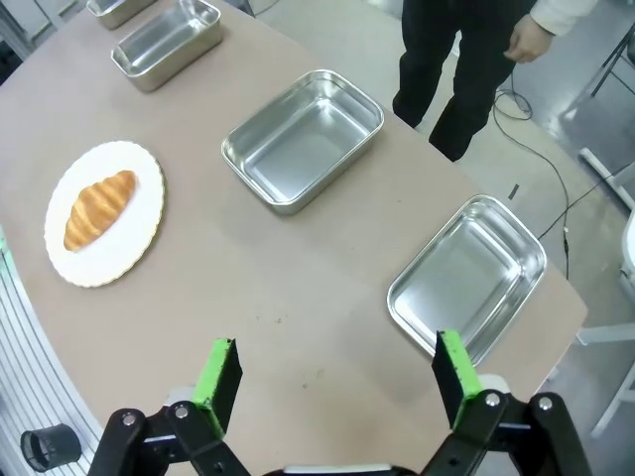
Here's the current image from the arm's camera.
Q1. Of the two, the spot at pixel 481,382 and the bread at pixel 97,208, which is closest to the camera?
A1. spot at pixel 481,382

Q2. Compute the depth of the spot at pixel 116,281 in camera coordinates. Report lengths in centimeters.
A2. 43.2

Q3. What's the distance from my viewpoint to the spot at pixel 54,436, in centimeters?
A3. 44.9

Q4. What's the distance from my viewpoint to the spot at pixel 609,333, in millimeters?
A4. 673

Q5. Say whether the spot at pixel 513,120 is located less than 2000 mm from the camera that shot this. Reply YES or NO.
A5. YES

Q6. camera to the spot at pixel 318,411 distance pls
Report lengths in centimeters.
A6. 38.1

